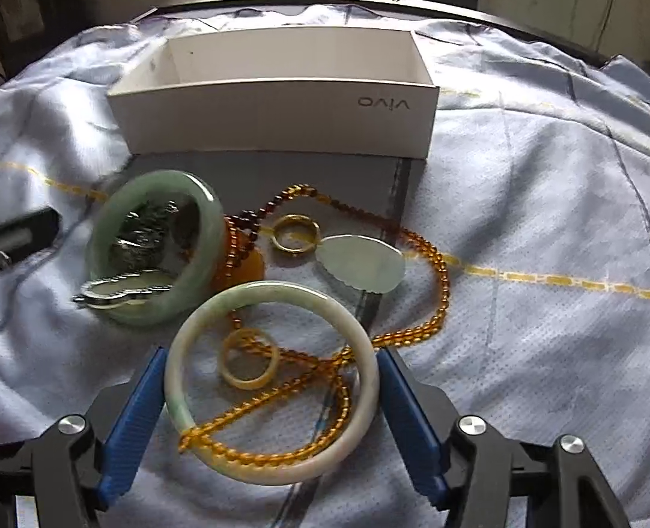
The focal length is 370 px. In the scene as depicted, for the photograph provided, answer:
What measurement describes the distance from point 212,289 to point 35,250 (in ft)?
0.241

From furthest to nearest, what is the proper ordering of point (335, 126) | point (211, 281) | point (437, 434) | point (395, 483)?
point (335, 126), point (211, 281), point (395, 483), point (437, 434)

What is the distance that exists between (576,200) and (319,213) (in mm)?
149

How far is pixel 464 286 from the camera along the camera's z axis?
149mm

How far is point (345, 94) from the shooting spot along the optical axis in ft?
0.559

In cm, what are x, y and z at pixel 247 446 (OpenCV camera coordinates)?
(-2.4, 6.1, 11.1)

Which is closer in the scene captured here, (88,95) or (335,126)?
(335,126)

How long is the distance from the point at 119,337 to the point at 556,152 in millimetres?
262

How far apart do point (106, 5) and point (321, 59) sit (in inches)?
62.19

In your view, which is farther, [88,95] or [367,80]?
[88,95]

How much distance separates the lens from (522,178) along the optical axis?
0.610 ft

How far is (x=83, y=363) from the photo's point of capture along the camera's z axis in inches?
4.81

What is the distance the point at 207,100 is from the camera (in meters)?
0.176

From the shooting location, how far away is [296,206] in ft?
0.576

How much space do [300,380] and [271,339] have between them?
0.019m

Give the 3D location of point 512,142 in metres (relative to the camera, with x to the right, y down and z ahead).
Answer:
(0.119, -0.074, 0.201)

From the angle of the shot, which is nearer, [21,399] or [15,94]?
[21,399]

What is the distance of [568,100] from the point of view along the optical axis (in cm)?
26.2

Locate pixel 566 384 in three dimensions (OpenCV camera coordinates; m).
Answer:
(0.098, 0.047, 0.118)

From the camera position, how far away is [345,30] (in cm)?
22.2

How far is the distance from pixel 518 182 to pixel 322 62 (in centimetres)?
15.8

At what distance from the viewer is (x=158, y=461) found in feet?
0.342

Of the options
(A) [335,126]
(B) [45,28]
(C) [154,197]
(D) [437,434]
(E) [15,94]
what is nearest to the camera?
(D) [437,434]
